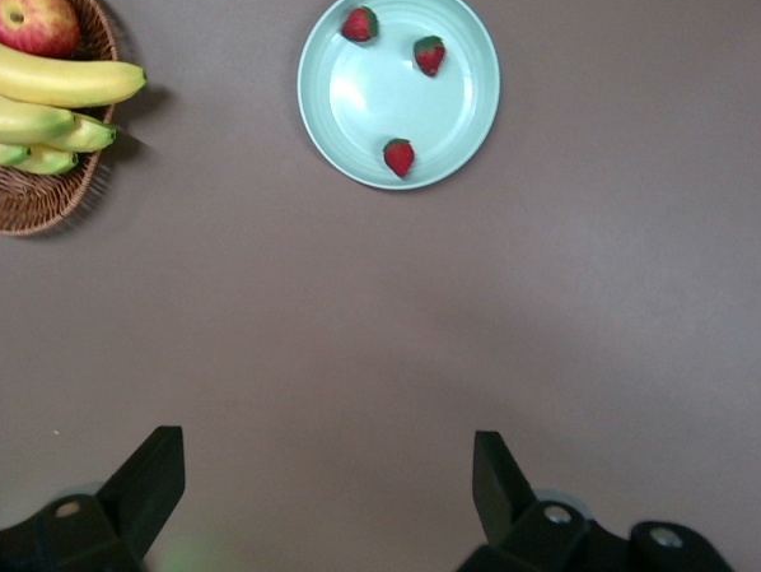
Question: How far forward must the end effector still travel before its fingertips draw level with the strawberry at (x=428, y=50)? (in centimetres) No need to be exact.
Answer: About 33 cm, forward only.

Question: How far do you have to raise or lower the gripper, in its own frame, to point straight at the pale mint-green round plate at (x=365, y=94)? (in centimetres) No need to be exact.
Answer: Go 21 cm up.

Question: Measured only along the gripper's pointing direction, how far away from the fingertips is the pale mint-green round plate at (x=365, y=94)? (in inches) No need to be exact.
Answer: 14 in in the pointing direction.

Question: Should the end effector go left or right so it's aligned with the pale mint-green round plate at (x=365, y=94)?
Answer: Right.

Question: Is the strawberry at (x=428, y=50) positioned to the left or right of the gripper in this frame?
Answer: I'm going with right.

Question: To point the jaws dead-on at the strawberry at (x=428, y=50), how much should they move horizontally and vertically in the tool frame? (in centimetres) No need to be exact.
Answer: Go 7 cm right and 25 cm up.

